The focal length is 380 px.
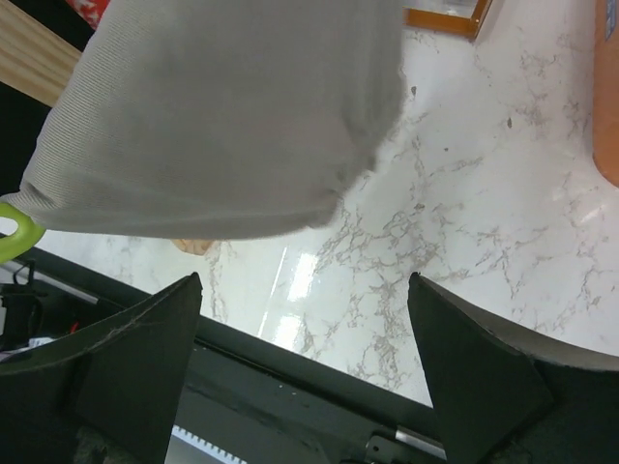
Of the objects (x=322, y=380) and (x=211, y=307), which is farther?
(x=211, y=307)

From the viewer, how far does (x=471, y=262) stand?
0.45m

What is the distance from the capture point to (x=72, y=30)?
419 mm

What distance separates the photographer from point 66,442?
6.8cm

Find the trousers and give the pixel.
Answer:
[222,116]

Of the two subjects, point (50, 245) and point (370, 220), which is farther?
point (50, 245)

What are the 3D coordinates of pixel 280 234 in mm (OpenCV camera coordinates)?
(-38, 2, 524)

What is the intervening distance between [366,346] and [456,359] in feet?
1.27

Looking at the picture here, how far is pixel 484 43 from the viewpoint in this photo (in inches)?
19.47

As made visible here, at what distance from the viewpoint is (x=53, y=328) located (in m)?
0.57

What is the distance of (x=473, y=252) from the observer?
0.45 m

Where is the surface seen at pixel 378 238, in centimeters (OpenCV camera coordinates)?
(9.2, 0.7, 49.1)

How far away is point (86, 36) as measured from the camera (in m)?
0.44

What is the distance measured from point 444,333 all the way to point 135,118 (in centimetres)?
13.9

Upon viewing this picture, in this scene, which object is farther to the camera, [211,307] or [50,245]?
[50,245]

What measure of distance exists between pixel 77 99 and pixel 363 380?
0.43m

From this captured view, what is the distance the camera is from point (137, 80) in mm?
146

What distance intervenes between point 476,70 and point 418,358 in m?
0.38
